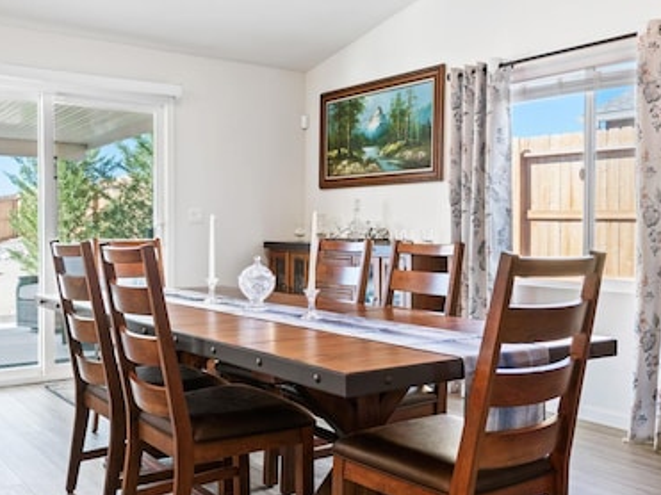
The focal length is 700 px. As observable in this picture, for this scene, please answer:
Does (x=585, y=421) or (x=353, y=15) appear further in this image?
(x=353, y=15)

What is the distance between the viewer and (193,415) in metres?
2.20

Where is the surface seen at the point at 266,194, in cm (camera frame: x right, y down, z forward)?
(-54, -44, 589)

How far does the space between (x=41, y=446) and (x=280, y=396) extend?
151 centimetres

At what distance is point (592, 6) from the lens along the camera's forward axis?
13.0 feet

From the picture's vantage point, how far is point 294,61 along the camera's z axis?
584 centimetres

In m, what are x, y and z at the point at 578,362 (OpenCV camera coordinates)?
(0.62, 0.29, 1.80)

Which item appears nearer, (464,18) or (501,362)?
(501,362)

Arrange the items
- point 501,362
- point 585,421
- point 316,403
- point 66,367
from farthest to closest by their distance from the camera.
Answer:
1. point 66,367
2. point 585,421
3. point 316,403
4. point 501,362

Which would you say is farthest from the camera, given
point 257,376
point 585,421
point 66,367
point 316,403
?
point 66,367

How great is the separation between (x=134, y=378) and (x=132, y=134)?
3.33 meters

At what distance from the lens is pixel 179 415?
2058 mm

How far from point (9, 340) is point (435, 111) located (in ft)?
10.8

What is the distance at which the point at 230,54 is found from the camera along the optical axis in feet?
18.1

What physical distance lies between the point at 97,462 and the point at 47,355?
6.19 feet

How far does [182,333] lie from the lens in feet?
7.20

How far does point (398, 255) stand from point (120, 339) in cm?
142

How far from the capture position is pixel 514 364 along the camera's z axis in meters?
1.77

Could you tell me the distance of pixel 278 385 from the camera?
2835 millimetres

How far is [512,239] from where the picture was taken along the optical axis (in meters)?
4.42

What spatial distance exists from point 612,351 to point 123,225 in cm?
386

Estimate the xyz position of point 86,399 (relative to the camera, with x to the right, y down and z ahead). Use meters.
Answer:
(-0.95, 0.59, 2.72)
